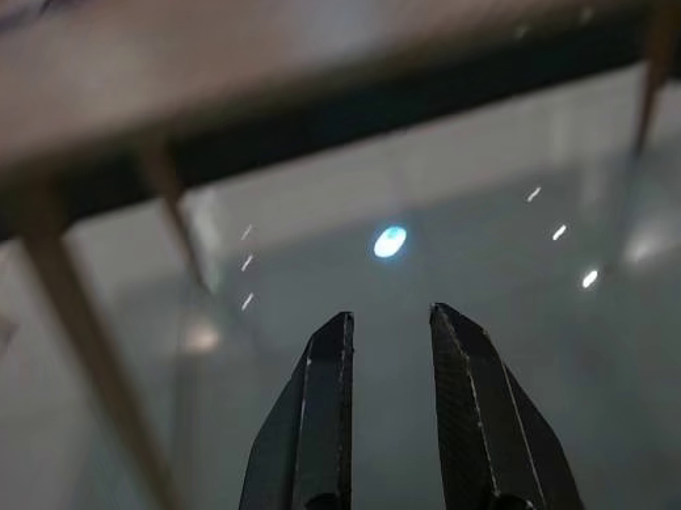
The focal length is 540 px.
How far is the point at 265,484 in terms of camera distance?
71 millimetres

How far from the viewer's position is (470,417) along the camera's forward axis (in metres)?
0.077

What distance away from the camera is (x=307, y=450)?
69 mm

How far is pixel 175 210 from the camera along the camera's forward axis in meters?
1.148

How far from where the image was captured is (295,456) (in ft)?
0.232

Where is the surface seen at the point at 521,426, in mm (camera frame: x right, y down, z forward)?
(26, 24, 76)

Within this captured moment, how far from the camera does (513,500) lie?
0.064 meters

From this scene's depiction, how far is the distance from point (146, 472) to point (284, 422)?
787 millimetres

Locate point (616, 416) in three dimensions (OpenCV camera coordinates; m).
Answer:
(0.426, 0.250, 0.821)

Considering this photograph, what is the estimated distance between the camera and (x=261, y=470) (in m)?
0.073

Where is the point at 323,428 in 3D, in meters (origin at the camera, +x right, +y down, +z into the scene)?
(-0.002, 0.023, 0.072)

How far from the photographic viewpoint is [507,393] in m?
0.080

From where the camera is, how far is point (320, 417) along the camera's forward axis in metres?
0.074
